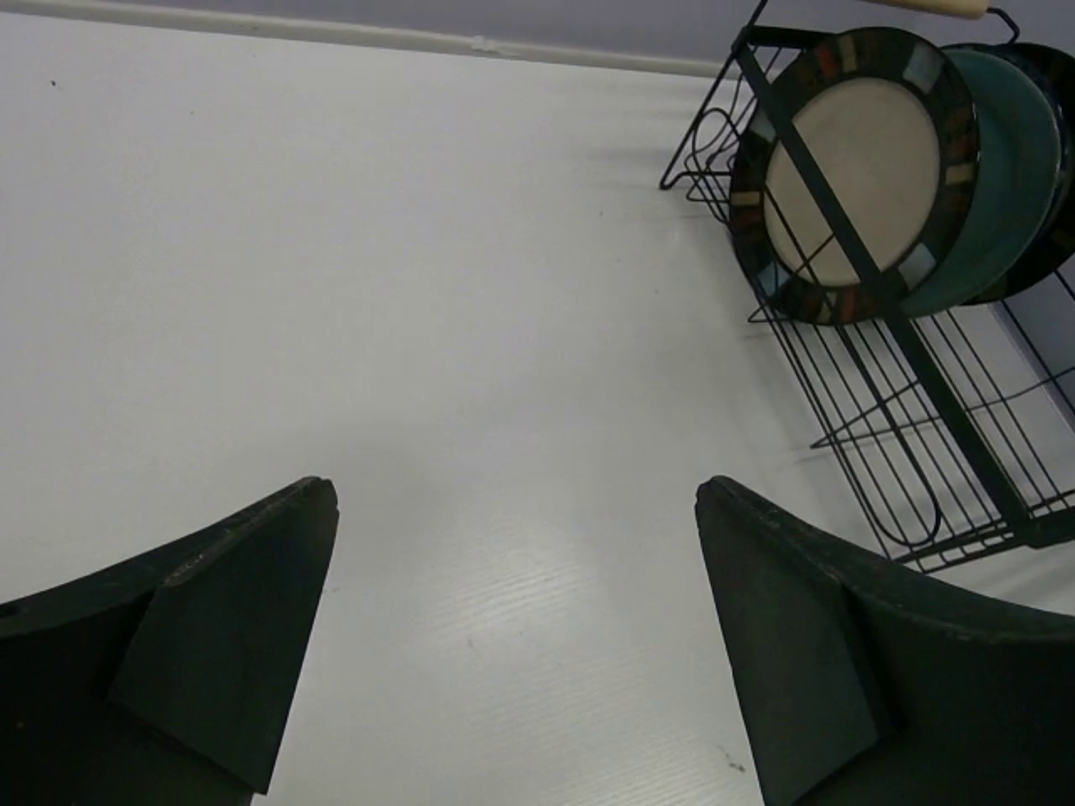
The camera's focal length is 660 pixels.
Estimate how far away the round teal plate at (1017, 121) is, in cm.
48.7
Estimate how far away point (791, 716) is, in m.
0.097
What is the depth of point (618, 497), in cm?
45.9
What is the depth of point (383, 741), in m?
0.345
